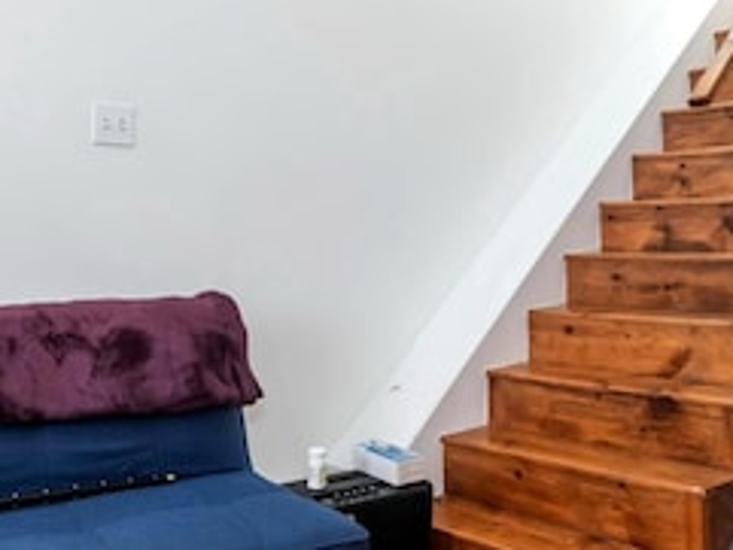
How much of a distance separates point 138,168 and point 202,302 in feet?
1.38

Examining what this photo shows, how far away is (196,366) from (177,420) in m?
0.14

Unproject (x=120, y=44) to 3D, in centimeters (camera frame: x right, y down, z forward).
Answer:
(-65, -62, 248)

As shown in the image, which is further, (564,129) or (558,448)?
(564,129)

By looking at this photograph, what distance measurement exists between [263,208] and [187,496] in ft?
3.12

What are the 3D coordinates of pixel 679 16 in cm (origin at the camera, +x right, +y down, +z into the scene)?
(129, -107, 372)

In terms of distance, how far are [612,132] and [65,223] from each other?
6.50ft

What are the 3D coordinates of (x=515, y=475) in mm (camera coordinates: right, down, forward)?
(430, 573, 2646)

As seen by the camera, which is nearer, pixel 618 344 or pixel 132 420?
pixel 132 420

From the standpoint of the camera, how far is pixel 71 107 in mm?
2428

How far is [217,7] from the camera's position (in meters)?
2.63

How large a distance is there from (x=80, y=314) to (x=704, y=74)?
2614 millimetres

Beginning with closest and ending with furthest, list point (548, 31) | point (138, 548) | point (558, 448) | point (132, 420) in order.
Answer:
point (138, 548) < point (132, 420) < point (558, 448) < point (548, 31)

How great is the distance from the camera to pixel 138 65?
2515mm

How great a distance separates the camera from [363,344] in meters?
2.95

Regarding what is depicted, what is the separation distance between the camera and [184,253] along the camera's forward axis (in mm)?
2615

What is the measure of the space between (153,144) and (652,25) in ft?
7.22

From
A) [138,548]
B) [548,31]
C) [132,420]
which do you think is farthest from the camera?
[548,31]

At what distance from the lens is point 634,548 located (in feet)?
7.63

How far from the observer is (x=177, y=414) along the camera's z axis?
2.31 metres

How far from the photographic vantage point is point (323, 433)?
2.87m

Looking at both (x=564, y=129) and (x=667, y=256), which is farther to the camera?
(x=564, y=129)

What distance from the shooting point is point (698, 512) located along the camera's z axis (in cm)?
218
